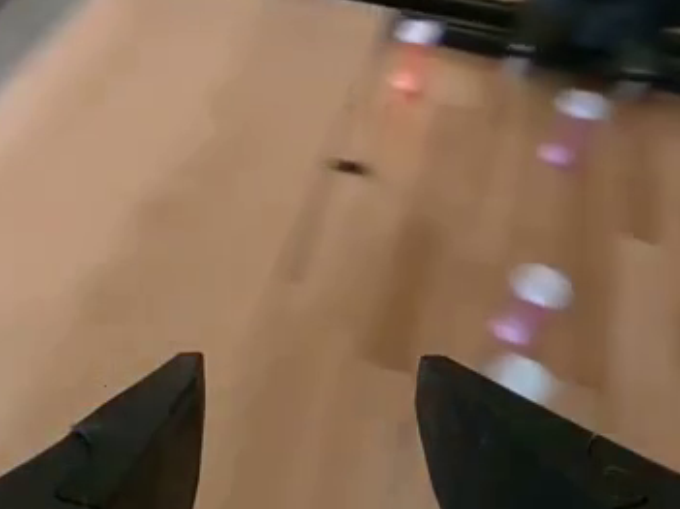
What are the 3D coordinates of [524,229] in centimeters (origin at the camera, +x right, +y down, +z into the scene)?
(14.3, -1.9, 51.4)

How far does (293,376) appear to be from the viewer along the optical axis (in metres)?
0.413

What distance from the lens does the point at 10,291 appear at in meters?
0.259

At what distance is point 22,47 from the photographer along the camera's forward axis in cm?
192.7

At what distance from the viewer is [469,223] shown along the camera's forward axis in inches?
20.18

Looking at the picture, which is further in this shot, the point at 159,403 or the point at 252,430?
the point at 252,430

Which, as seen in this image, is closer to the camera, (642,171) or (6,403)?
(6,403)

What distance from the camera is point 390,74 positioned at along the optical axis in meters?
0.621

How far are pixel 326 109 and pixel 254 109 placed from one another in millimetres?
40

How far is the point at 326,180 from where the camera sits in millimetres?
527

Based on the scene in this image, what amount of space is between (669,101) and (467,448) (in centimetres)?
64.0

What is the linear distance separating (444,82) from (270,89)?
1.002ft

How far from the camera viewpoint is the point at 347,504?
0.366 m

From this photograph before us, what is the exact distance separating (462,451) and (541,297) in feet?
1.095

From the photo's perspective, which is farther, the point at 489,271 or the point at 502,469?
the point at 489,271

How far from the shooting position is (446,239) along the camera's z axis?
500mm

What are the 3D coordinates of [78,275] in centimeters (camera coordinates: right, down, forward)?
(-11.7, 1.0, 26.9)

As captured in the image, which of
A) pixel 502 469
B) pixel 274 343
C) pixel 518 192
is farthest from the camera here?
pixel 518 192

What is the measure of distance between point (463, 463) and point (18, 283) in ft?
0.772

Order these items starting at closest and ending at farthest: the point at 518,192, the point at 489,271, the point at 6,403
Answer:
the point at 6,403 → the point at 489,271 → the point at 518,192

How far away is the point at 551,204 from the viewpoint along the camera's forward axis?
0.535m

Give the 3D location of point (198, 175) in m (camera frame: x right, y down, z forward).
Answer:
(-0.072, -0.040, 0.313)

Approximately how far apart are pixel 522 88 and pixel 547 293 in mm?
290
